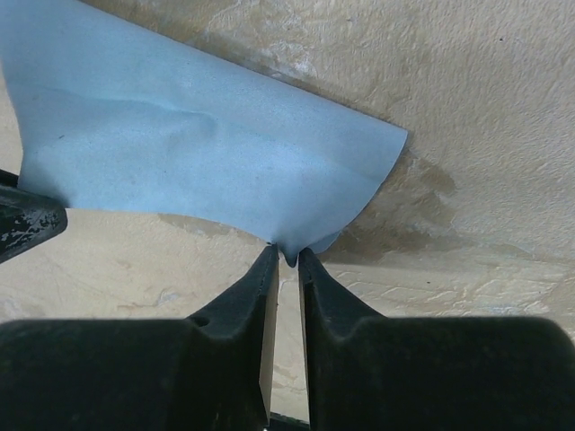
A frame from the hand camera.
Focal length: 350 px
- measured depth of the cloth at (181, 152): 129 mm.
- shallower of the spot at pixel (163, 227) and the spot at pixel (308, 15): The spot at pixel (308, 15).
- the spot at pixel (302, 104) distance from lens: 108 mm.
- depth at the spot at pixel (383, 32): 93 mm.
- nearer item, the spot at pixel (116, 58) vs the spot at pixel (544, 74): The spot at pixel (544, 74).
- 3D distance between the spot at pixel (116, 58) and the cloth at (181, 152): 36 mm.
- lens-to-spot at pixel (550, 183) distance: 102 mm.
